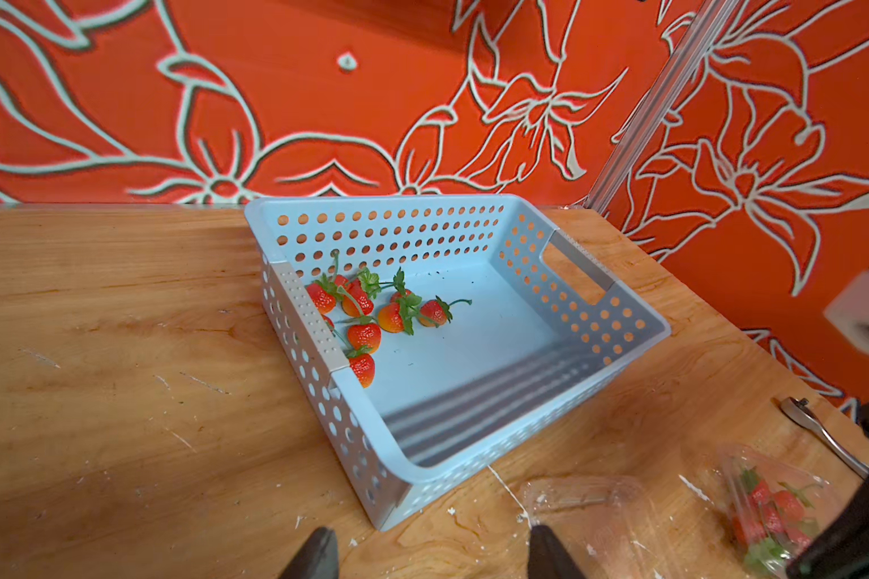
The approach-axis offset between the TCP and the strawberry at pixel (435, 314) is 25.1 centimeters.
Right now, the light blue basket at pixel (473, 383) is 23.0 centimeters from the gripper tips.
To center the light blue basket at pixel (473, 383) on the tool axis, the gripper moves 3.6 centimeters right and 9.5 centimeters down.
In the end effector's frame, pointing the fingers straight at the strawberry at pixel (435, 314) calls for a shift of 0.5 centimeters right and 5.7 centimeters down.
